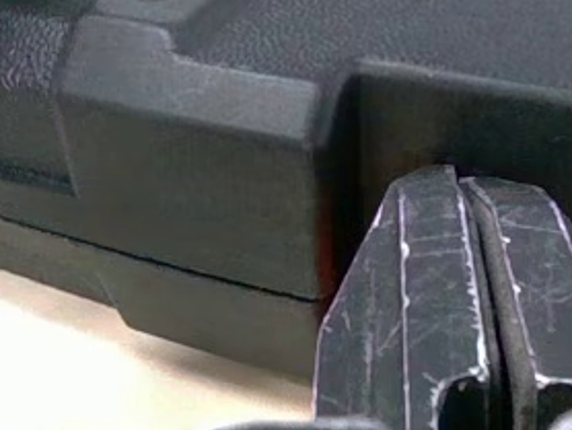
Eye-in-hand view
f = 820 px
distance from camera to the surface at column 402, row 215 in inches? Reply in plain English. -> Measured from the camera, the surface at column 402, row 215 is 3.5 inches away.
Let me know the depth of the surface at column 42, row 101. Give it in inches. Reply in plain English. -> The surface at column 42, row 101 is at a depth of 4.6 inches.
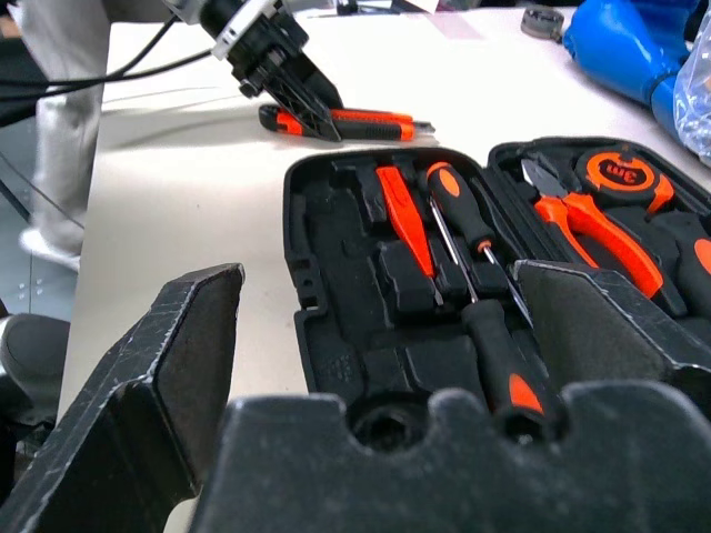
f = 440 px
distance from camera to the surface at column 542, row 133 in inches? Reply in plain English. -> Measured from the camera, the surface at column 542, row 133 is 15.0 inches away.
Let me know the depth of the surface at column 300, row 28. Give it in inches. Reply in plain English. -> The surface at column 300, row 28 is at a depth of 12.0 inches.
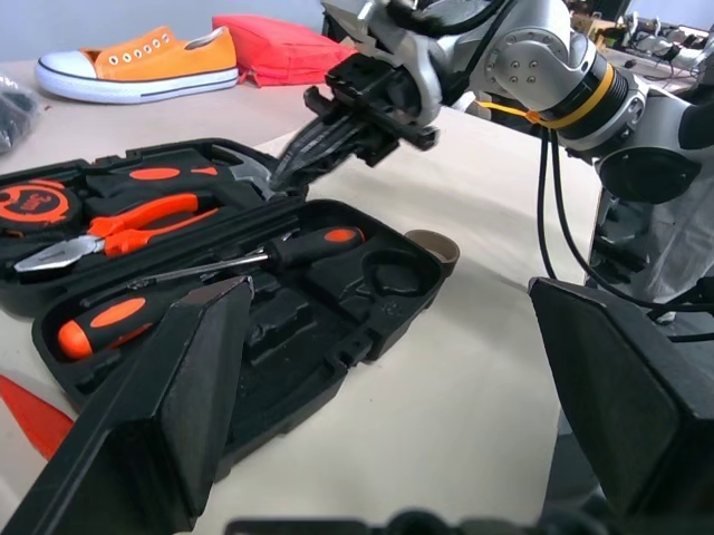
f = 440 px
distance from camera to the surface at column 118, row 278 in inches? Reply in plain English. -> Measured from the camera, the surface at column 118, row 278 is 9.9 inches away.
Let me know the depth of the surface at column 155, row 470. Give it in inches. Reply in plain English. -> The surface at column 155, row 470 is at a depth of 2.4 inches.
